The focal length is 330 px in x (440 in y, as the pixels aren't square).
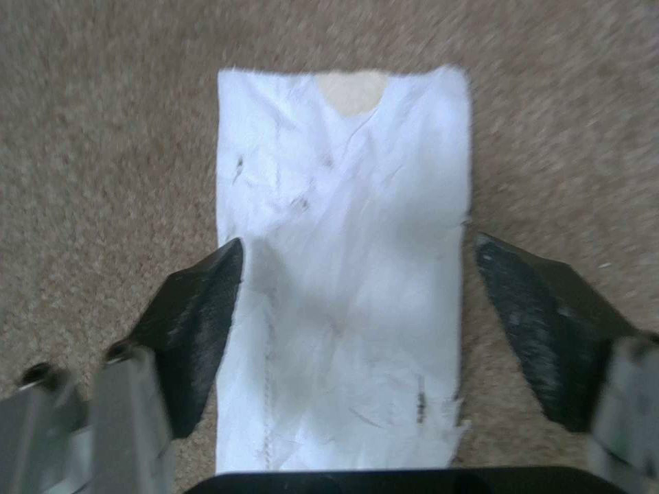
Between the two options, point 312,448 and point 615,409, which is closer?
point 615,409

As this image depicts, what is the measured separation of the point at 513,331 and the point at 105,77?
0.18 metres

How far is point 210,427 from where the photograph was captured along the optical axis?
15.2cm

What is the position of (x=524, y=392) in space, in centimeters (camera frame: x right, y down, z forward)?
(8.4, 4.8, 14.3)

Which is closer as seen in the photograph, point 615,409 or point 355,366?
point 615,409

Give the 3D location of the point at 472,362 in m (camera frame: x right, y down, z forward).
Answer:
(0.061, 0.038, 0.143)

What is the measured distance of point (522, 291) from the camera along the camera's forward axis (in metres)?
0.10

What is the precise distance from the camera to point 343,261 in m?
0.14

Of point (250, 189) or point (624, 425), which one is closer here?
point (624, 425)

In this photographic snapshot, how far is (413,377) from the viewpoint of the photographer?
0.469 feet

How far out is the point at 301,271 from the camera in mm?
145

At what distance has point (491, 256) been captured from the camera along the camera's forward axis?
119 millimetres

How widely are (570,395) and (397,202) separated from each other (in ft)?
0.26

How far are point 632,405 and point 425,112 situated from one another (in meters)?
0.10

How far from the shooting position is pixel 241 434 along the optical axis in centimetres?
15.0

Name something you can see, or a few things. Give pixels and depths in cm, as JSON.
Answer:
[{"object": "white tissue", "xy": [343, 206], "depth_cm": 14.3}]

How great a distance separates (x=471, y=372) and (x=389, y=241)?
56 mm

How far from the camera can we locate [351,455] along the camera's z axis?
14.4 cm
